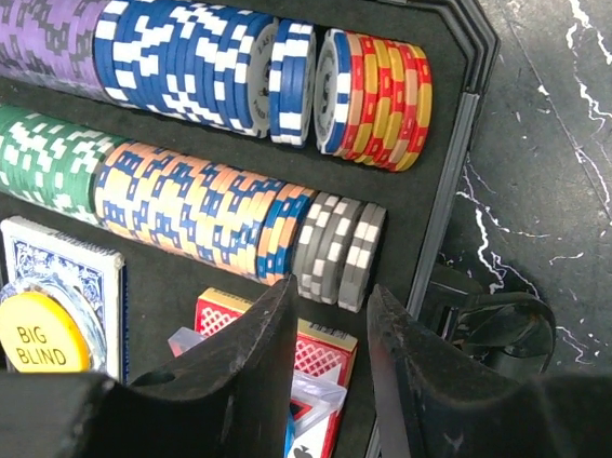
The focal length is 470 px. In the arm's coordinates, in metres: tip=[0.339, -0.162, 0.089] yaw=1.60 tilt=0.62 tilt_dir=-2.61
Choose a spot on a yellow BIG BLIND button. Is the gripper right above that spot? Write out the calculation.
Yellow BIG BLIND button: at (44, 345)
Going straight down, the gripper lands at: (335, 278)
Offset right in the picture ≈ -0.134 m
Offset up in the picture ≈ -0.051 m
Picture right, in the arm's axes = (cos(yaw), sin(yaw)) = (cos(1.60), sin(1.60)) = (-0.029, 1.000)
Picture up, in the arm's axes = (-sin(yaw), cos(yaw)) = (-1.000, -0.029)
Move = offset right × picture right + offset up × picture up = -0.134 × (-0.029, 1.000) + (-0.051) × (-1.000, -0.029) = (0.055, -0.133) m
Target = tip + move = (0.339, -0.162) + (0.055, -0.133) = (0.394, -0.295) m
Distance to move = √(0.055² + (-0.133)²) = 0.144 m
Lined up (within 0.02 m)? 0.144 ≥ 0.02, so no
